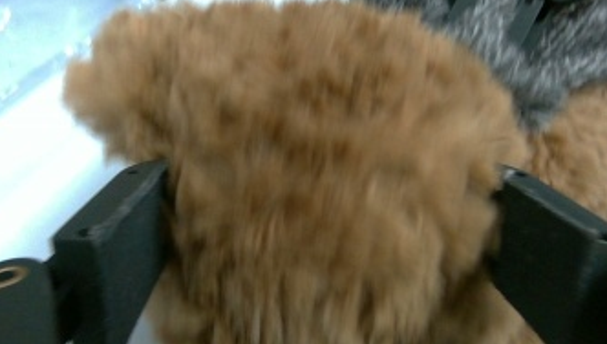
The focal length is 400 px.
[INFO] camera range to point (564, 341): 73 millimetres
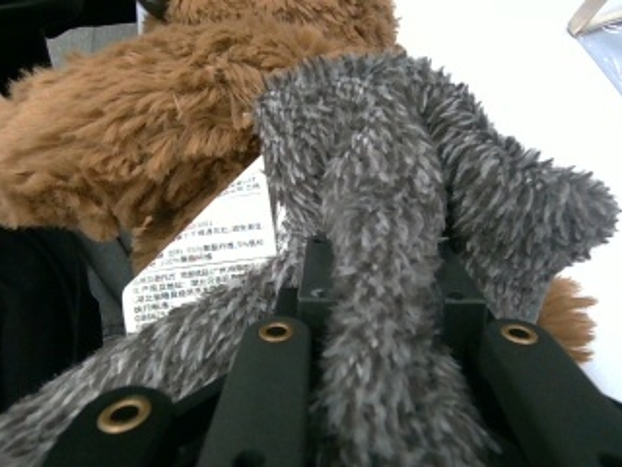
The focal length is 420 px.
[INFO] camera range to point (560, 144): 236 millimetres
